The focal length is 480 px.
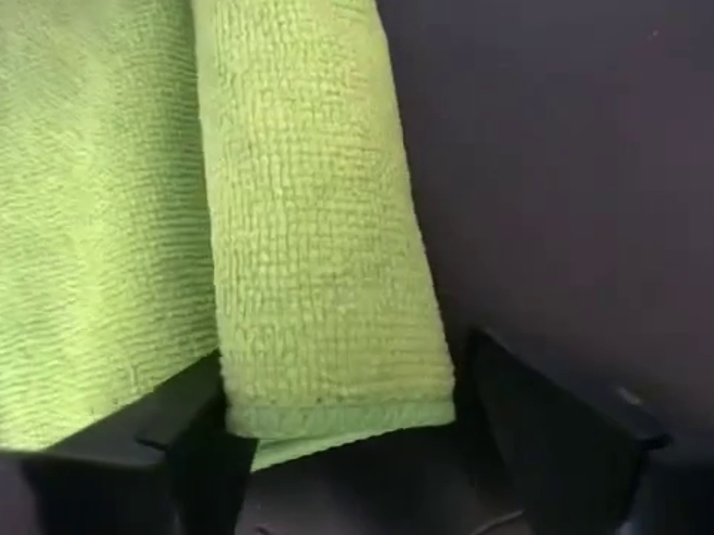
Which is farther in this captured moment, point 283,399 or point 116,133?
point 116,133

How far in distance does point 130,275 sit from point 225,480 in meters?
0.06

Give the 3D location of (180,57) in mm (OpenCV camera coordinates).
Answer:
(-46, -55, 123)

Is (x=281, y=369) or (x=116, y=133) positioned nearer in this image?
(x=281, y=369)

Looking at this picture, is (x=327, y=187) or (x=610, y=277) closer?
(x=327, y=187)

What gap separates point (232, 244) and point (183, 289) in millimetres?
33

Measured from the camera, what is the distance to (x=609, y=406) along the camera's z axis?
0.233 feet

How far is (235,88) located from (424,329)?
5.7 cm

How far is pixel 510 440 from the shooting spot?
0.10 metres

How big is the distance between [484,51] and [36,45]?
4.88 inches

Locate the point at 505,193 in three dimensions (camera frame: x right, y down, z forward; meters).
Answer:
(0.037, -0.018, 0.122)

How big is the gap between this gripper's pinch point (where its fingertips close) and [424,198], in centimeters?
4.2

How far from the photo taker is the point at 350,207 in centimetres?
8.9

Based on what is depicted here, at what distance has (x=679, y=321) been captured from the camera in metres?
0.12

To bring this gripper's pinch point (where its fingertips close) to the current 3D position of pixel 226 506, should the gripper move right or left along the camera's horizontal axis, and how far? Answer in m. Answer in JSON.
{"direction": "left", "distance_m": 0.026}

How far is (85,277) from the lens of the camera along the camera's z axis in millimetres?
120

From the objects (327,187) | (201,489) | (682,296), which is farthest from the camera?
(682,296)

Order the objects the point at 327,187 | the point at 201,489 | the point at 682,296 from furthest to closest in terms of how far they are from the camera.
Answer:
the point at 682,296 → the point at 327,187 → the point at 201,489

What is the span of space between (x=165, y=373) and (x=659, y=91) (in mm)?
138

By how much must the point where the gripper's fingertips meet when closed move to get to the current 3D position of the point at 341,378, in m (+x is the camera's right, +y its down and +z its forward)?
(-0.008, -0.001, -0.027)

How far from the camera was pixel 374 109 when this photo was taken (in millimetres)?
97

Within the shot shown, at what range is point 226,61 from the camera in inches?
3.57

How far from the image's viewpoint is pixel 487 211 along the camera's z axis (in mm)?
122

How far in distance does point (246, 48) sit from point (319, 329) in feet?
0.18

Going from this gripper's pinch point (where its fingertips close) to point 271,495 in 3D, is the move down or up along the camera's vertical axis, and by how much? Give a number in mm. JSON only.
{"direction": "down", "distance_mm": 36}

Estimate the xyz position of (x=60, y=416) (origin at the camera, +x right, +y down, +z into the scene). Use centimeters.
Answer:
(-7.3, 3.7, 11.5)

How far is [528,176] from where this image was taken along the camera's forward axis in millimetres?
122
